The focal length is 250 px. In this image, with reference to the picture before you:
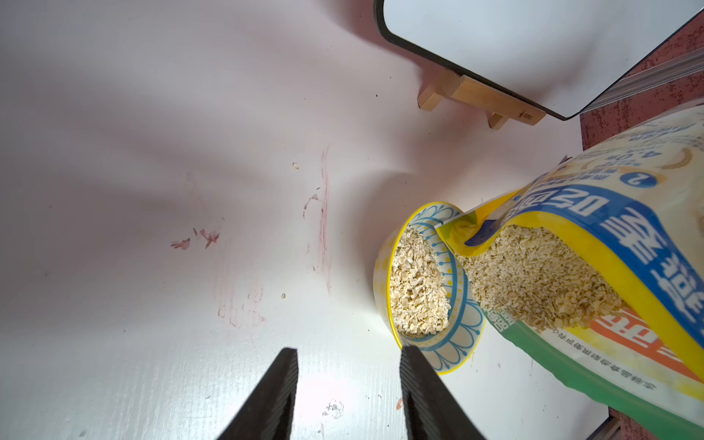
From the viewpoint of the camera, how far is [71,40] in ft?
0.42

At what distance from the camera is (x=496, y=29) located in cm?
20.9

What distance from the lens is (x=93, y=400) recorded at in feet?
0.40

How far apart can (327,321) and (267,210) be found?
0.302 ft

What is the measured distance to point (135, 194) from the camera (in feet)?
0.45

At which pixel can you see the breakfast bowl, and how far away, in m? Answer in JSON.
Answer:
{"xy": [459, 341], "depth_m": 0.197}

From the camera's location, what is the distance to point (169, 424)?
0.14 meters

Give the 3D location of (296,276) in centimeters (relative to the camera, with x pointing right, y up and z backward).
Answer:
(-3.9, -4.0, -18.2)

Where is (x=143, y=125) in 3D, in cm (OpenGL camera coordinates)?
(-11.8, 5.0, -14.1)

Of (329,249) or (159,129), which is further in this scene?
(329,249)

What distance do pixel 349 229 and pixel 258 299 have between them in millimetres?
87

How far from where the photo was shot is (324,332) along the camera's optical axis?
0.624 feet

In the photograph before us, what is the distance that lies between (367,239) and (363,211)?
24mm

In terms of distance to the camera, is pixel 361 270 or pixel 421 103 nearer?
pixel 361 270

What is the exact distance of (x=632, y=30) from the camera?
0.28 metres

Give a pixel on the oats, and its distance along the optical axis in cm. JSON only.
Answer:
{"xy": [417, 289], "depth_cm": 20.8}

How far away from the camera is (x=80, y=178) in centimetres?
12.5

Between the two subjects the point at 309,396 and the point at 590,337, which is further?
the point at 309,396

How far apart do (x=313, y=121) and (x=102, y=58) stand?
0.12m
